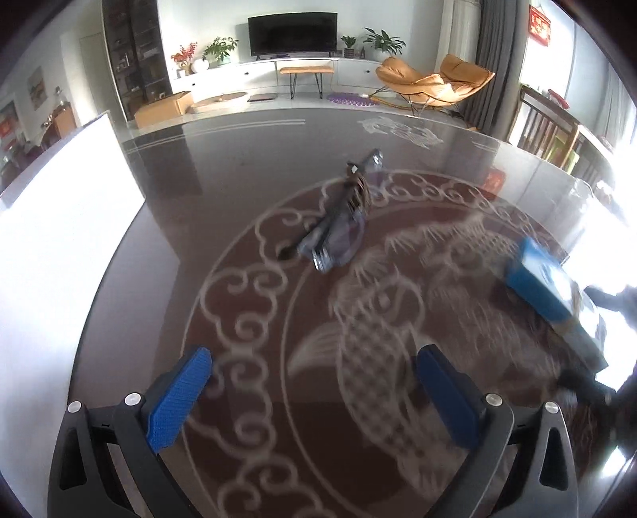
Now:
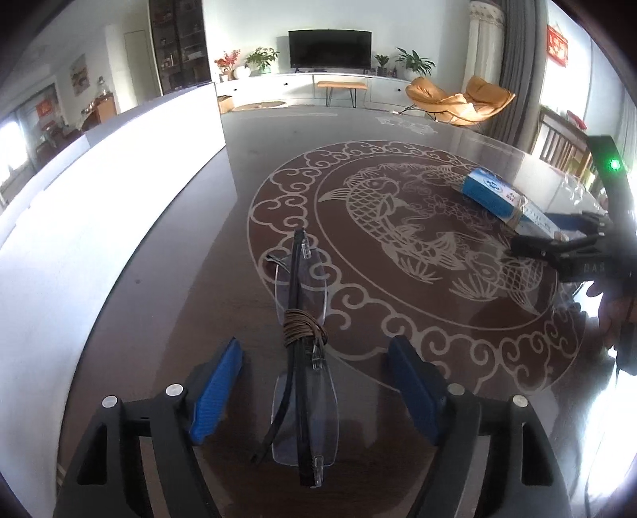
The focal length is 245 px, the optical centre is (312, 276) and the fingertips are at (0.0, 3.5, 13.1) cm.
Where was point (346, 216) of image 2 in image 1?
[342, 410]
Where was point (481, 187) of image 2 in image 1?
[533, 282]
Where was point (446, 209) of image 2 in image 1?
[490, 335]
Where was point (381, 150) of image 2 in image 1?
[381, 197]
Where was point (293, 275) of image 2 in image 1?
out of view
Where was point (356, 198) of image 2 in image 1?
[355, 354]
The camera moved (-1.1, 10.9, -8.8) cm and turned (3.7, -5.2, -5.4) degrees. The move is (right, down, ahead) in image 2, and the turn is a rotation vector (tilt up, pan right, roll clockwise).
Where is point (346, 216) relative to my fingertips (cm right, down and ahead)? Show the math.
In image 1: (342, 410)
Lens distortion: significant, but it mostly cancels in the depth
Corrected for the turn = (342, 410) rotated by (-3.7, 5.2, 5.4) degrees = (352, 437)
Parallax in y = 437 - 216 = 221 px
Pixels from centre = 437 - 276 = 161 px
Depth = (focal length × move down - pixels from centre × move ahead) / parallax = (245 × 10.9 - 161 × (-8.8)) / 221 = (2670.5 - (-1416.8)) / 221 = 4087.3 / 221 = 18.5 cm
Right of the camera ≈ 2.7 cm
Down from the camera ≈ -4.7 cm
From the fingertips = (right, down, depth) - fingertips = (2.7, -4.7, 18.5) - (0.0, 3.5, 13.1) = (2.7, -8.2, 5.4) cm
If I closed now, would that point be between the fingertips? no
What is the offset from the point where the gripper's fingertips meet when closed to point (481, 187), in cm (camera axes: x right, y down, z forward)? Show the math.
In image 1: (533, 282)
Lens distortion: too large to triangulate
Depth ≈ 18.2 cm
Right of the camera ≈ 16.1 cm
Down from the camera ≈ -8.5 cm
From the fingertips = (right, down, depth) - fingertips = (16.1, -8.5, 18.2) - (0.0, 3.5, 13.1) = (16.1, -12.0, 5.1) cm
If I closed now, would that point be between the fingertips? no
